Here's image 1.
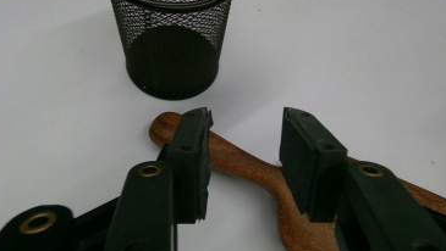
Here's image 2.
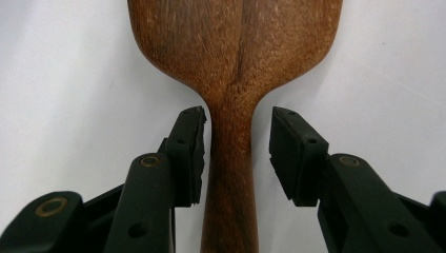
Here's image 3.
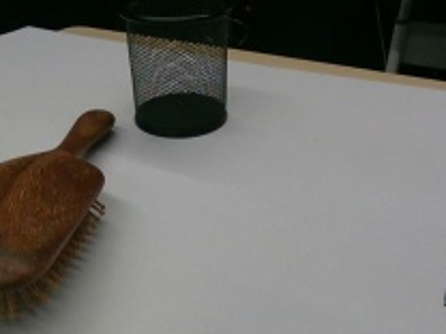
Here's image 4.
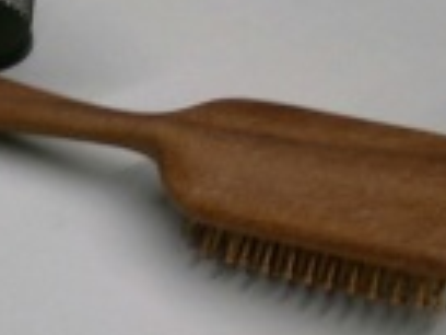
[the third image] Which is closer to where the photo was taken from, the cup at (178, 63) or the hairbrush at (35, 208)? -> the hairbrush
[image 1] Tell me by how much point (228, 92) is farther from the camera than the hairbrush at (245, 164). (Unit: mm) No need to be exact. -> approximately 57 millimetres
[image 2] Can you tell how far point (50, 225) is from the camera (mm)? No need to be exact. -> approximately 50 millimetres
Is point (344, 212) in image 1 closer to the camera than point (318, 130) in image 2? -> yes
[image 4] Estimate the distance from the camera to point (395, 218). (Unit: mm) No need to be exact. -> approximately 241 millimetres
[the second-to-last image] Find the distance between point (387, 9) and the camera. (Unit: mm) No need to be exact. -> approximately 1861 millimetres
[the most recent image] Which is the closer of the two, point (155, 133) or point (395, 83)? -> point (155, 133)
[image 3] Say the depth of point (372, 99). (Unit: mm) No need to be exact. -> approximately 454 millimetres
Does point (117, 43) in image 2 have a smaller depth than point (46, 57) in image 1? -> yes
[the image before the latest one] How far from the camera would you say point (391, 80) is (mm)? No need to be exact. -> approximately 553 millimetres
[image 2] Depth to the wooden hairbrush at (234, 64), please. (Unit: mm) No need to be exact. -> approximately 78 millimetres
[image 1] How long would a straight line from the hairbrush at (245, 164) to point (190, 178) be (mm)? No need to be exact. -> approximately 112 millimetres
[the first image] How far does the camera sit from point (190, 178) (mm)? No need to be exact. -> approximately 79 millimetres
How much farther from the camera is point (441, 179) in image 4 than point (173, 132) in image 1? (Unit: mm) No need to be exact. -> 57 millimetres
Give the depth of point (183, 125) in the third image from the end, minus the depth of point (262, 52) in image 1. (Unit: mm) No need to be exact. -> -186 millimetres
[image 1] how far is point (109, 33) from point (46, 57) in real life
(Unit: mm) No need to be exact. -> approximately 58 millimetres
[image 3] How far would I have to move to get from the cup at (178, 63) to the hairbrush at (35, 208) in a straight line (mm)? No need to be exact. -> approximately 177 millimetres
